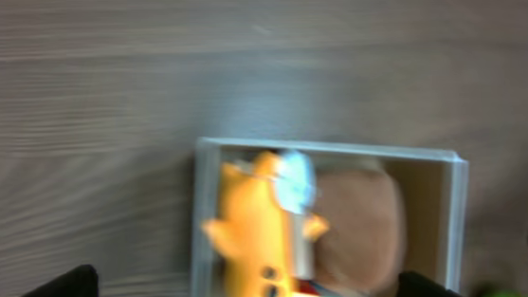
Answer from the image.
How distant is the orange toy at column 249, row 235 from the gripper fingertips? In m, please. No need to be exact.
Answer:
0.15m
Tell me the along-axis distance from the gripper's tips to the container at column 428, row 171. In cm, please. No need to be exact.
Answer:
15cm
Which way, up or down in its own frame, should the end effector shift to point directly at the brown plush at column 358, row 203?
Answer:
down
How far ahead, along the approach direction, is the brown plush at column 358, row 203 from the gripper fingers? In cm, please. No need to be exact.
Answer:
13cm
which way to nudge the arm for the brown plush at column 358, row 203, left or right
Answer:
right
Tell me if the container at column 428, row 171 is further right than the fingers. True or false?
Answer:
true
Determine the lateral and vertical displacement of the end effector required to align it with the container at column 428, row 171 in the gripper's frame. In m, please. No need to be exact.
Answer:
0.14m to the right and 0.04m down
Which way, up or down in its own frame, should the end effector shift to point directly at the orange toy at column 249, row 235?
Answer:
down
